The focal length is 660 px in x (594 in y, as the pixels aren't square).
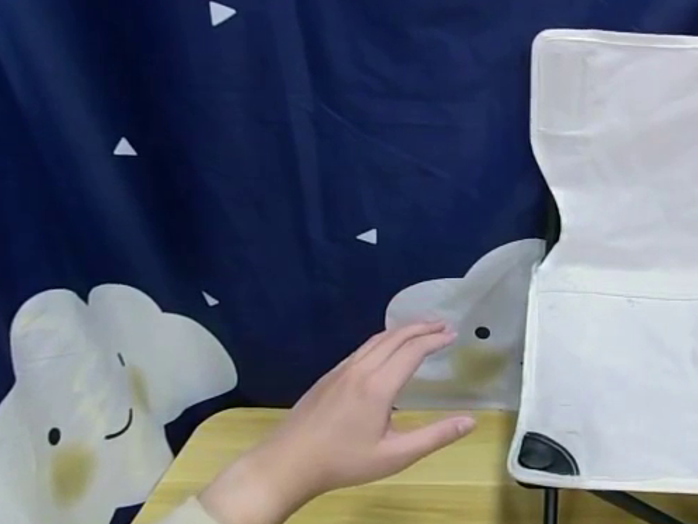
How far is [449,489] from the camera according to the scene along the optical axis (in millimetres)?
736

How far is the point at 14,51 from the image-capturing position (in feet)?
2.383

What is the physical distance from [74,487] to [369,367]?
1.356 ft

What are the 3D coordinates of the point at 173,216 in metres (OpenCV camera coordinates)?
(-0.186, -0.055, 0.824)

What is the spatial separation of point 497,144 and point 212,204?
325 mm

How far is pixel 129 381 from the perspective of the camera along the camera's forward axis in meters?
0.833

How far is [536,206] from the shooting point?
0.700 m

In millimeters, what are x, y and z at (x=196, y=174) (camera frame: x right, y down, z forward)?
(-155, -103, 787)

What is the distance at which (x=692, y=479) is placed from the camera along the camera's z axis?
1.367ft

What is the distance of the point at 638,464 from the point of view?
43.7 centimetres

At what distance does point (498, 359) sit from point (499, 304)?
0.271 feet

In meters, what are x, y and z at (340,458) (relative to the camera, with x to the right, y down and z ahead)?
(-0.005, 0.143, 0.445)

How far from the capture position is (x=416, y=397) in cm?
84.2

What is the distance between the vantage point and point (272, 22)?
0.680 meters

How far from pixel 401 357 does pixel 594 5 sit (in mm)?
400

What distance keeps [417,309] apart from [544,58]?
0.355 metres

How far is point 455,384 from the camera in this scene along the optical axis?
0.820 m

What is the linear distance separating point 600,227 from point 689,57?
0.196 m
